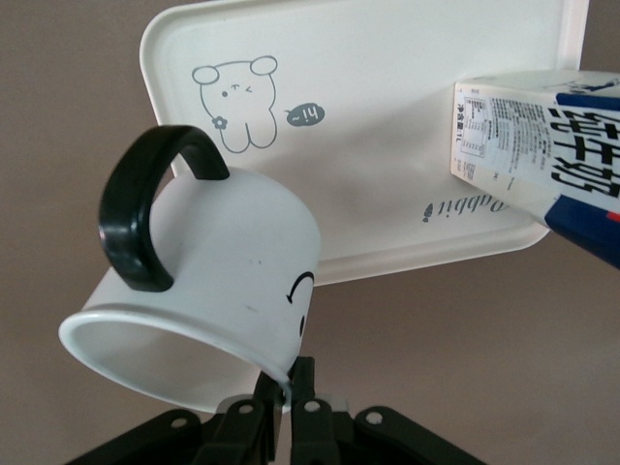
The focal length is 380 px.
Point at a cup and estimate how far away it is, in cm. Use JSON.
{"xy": [199, 305], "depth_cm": 11.6}
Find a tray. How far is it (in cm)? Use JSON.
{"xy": [320, 96], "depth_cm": 27.0}
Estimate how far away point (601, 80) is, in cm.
20.5
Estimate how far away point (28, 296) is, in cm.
31.5
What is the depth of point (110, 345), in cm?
15.4
